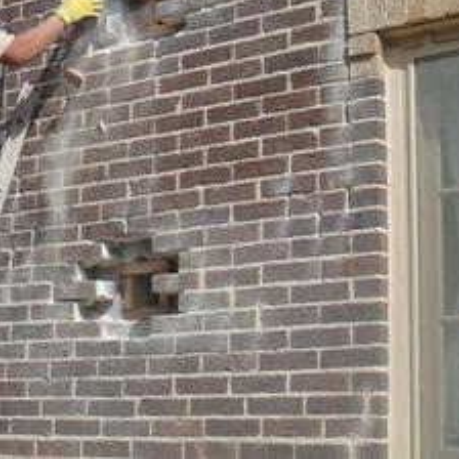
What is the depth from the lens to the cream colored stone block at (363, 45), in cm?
550.4
